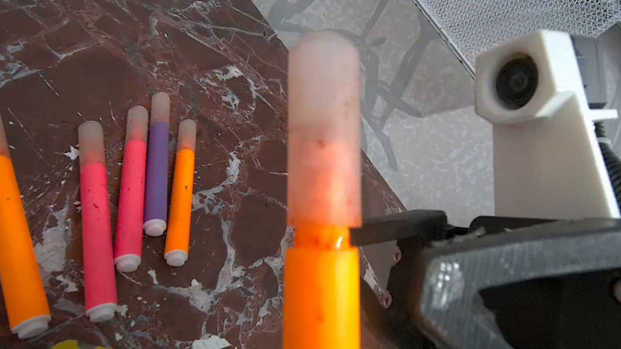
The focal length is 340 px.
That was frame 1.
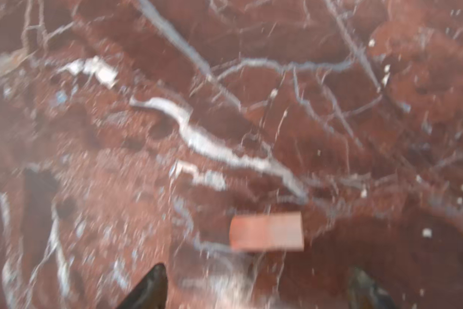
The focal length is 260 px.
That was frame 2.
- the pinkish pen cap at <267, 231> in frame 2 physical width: 1.8 cm
